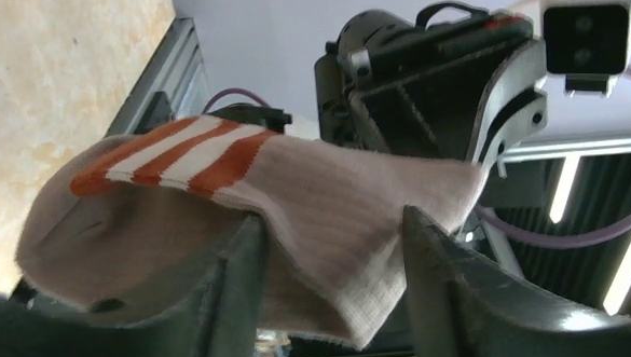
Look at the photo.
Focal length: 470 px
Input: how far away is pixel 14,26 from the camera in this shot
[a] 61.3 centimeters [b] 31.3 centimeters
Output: b
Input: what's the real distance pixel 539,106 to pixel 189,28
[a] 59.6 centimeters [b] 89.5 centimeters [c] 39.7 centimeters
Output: a
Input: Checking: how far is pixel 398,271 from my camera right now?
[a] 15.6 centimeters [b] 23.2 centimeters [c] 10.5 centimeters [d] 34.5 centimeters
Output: a
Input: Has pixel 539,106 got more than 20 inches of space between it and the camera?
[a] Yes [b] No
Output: b
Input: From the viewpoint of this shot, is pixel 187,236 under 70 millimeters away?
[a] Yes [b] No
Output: b
